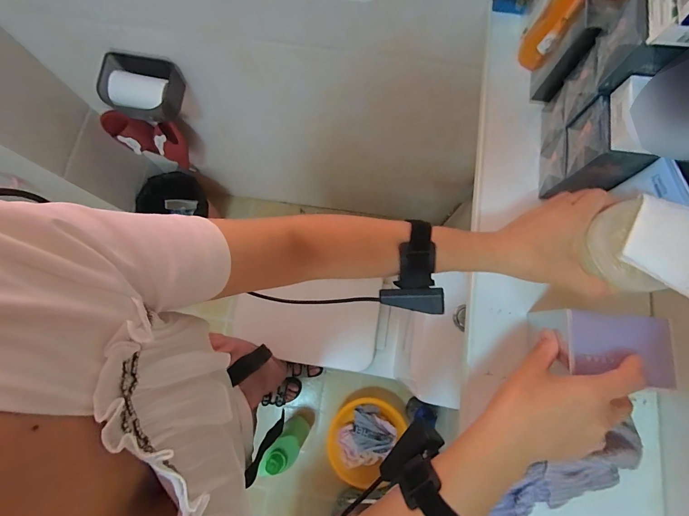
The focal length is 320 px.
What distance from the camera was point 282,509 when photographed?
112.3 centimetres

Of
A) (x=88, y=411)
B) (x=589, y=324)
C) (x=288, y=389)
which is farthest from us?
(x=288, y=389)

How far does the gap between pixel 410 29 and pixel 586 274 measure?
550 mm

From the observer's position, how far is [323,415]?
4.275ft

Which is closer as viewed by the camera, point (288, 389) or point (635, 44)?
point (635, 44)

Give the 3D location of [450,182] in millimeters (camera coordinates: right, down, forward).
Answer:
(339, -243, 1032)

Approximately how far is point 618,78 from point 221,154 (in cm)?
113.7

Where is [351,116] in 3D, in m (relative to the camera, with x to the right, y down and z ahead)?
(0.022, -0.412, 0.936)

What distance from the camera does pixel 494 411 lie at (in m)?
0.288

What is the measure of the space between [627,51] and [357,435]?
4.087 ft

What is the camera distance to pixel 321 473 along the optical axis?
1.330m

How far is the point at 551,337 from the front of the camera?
335 millimetres

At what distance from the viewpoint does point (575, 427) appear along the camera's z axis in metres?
0.266

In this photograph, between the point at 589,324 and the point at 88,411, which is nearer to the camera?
the point at 88,411

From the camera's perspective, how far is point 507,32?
522 mm

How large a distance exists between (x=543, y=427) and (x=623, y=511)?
0.204m

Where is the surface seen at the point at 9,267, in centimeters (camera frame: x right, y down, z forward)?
(-16.2, 0.5, 15.6)

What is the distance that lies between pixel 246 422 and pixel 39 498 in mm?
338

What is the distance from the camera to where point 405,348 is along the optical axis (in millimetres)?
945

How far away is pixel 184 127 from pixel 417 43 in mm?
780

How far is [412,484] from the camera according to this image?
28.8 centimetres

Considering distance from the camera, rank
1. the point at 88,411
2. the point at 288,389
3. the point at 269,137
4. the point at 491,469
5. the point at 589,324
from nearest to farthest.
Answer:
1. the point at 88,411
2. the point at 491,469
3. the point at 589,324
4. the point at 269,137
5. the point at 288,389
